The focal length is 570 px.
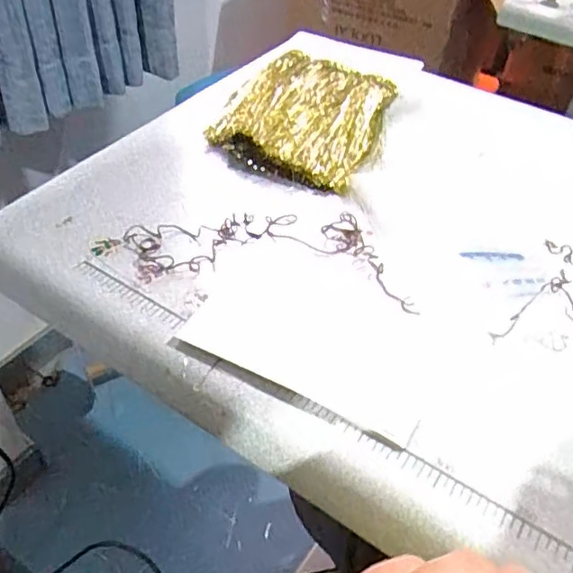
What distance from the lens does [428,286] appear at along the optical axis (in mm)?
435

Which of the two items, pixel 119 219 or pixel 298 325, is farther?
pixel 119 219

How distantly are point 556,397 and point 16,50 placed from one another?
82.1 centimetres

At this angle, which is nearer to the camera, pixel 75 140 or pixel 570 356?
pixel 570 356

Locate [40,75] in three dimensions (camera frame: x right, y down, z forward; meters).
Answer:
(-0.363, -0.311, 0.839)

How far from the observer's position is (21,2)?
2.587ft

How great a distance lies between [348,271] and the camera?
448 mm

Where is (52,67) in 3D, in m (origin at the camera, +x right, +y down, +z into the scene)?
(-0.344, -0.323, 0.838)

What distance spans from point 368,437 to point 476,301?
5.68 inches

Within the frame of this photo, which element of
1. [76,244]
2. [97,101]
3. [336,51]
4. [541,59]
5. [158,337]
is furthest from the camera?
[541,59]

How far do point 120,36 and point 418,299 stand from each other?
2.317ft

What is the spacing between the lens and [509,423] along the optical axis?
36.4 centimetres

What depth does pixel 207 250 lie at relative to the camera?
0.47 m

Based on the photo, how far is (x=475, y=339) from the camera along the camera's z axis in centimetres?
40.7

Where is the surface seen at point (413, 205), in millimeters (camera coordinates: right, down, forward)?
(114, -72, 508)

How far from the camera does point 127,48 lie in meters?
0.91

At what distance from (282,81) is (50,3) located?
0.40 m

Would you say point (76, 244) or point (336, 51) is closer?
point (76, 244)

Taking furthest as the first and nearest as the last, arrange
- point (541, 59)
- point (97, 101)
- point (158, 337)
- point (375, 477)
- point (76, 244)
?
point (541, 59) → point (97, 101) → point (76, 244) → point (158, 337) → point (375, 477)

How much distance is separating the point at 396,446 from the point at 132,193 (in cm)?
33.2

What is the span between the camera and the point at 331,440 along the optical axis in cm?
35.3

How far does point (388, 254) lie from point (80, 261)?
9.69 inches

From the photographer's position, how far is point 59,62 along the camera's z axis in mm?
838
